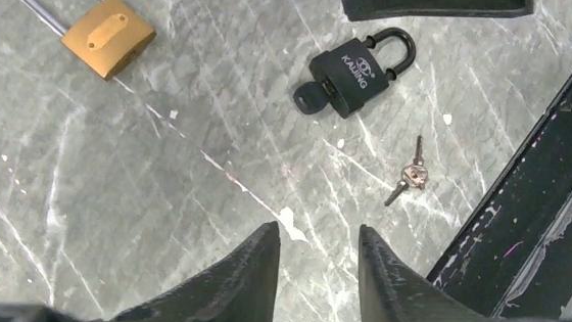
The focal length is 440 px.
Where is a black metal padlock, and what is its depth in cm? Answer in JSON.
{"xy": [351, 79], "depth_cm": 37.1}
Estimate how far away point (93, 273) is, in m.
0.335
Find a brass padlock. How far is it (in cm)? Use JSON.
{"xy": [110, 35], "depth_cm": 34.7}
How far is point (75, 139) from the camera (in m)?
0.346
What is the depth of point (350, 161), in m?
0.390
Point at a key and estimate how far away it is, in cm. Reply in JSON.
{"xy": [402, 186], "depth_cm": 39.3}
